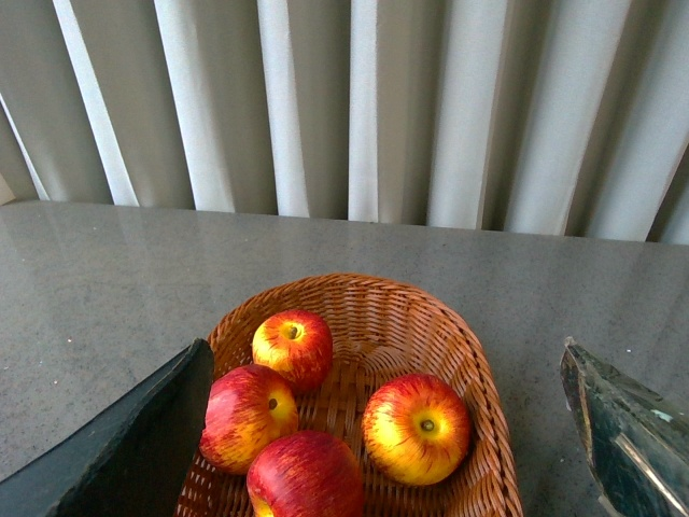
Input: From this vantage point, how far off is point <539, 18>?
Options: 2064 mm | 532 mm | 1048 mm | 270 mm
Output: 532 mm
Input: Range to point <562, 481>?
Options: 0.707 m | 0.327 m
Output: 0.327 m
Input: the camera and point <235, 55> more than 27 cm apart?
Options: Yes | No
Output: Yes
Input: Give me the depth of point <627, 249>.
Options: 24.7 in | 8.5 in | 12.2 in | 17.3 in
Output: 24.7 in
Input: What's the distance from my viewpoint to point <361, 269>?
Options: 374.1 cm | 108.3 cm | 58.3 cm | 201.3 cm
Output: 58.3 cm
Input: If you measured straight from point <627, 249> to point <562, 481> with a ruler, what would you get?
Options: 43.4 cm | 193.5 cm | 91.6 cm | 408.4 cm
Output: 43.4 cm
